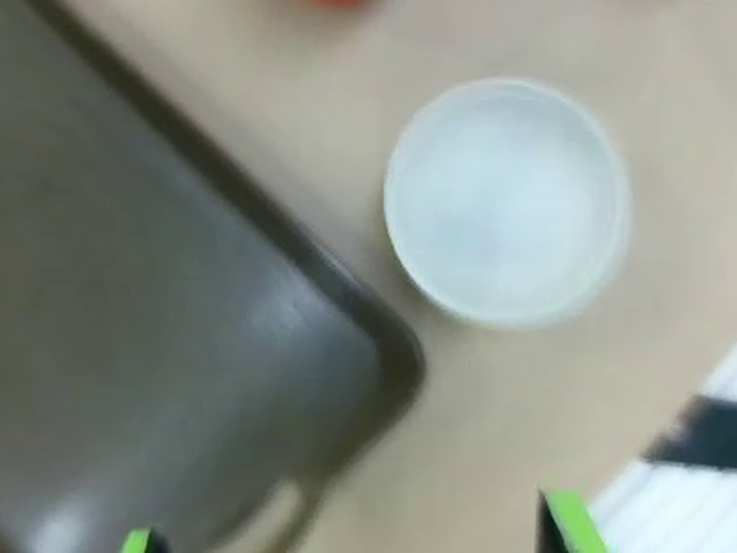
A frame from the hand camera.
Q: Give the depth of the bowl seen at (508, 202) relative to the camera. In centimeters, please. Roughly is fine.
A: 37 cm
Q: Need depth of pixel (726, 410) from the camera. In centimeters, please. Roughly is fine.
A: 54 cm
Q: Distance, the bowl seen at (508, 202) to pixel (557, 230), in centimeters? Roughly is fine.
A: 3 cm
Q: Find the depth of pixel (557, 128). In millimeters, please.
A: 369 mm
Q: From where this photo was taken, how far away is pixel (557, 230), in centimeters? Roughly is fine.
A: 37 cm
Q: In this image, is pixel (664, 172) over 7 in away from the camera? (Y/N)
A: Y
